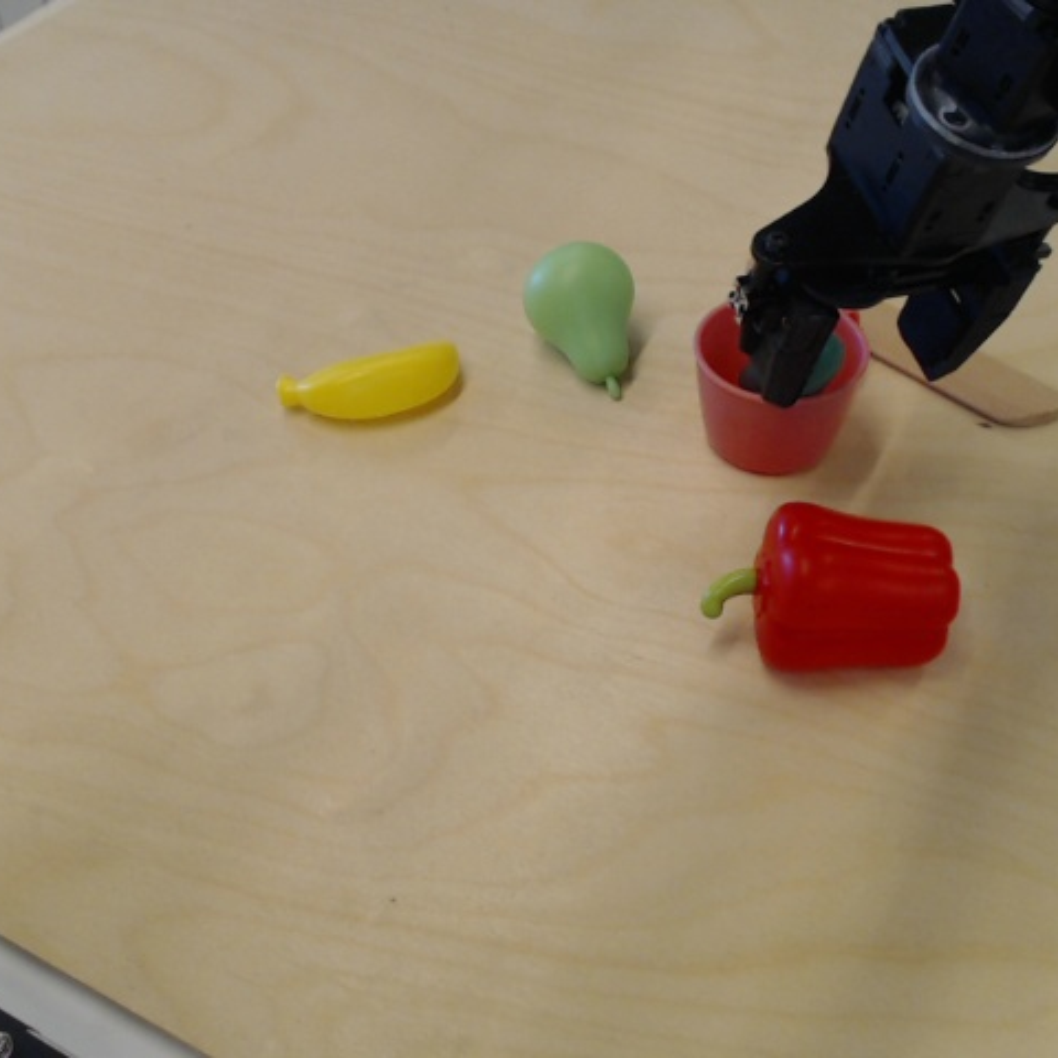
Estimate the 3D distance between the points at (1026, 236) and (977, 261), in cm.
1.5
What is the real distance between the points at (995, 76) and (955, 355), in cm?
12.0
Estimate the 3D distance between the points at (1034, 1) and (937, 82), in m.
0.034
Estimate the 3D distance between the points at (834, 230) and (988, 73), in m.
0.062
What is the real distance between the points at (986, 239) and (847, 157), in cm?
4.5
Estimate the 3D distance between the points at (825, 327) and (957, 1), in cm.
9.0
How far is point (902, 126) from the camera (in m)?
0.349
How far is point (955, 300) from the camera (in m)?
0.414
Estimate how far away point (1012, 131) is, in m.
0.325
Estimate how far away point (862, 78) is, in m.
0.361
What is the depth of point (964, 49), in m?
0.322
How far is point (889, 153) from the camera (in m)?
0.357
